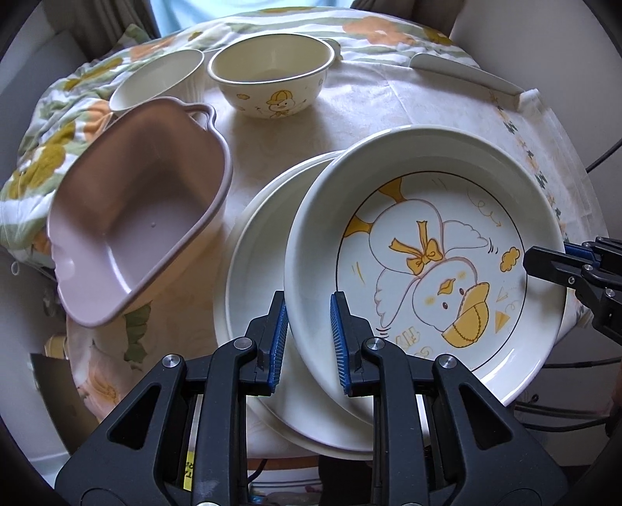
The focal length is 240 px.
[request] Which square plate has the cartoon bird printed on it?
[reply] The plate with the bird is round, not square.
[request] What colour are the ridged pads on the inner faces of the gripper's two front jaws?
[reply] The ridged pads are blue.
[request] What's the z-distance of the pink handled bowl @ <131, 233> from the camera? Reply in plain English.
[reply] Looking through the camera, the pink handled bowl @ <131, 233> is about 15.9 centimeters away.
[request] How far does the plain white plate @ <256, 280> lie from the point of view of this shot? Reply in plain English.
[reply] The plain white plate @ <256, 280> sits 12.0 centimeters from the camera.
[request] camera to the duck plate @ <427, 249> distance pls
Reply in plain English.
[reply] The estimated depth of the duck plate @ <427, 249> from the camera is 13.3 centimeters.
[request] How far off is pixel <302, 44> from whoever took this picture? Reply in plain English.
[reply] Judging by eye, pixel <302, 44> is 18.6 centimeters from the camera.
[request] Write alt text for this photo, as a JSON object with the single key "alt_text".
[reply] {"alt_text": "A black robotic gripper in front of plates and bowls on a cloth-covered table, with a cartoon bird on the front plate."}
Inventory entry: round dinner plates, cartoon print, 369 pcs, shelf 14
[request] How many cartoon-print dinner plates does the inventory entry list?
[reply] 369 pcs
